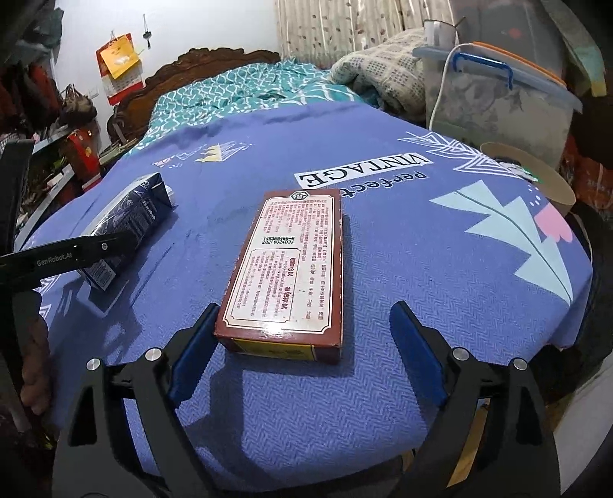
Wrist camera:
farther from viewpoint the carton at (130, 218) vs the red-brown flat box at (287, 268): carton
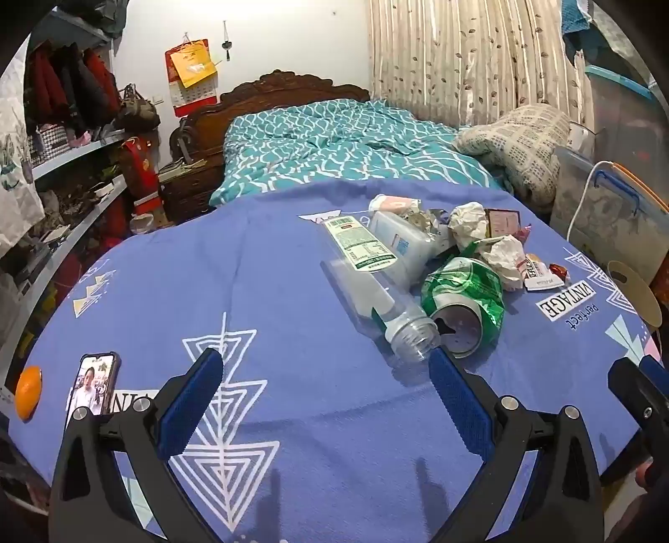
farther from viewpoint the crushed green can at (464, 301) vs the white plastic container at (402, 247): white plastic container
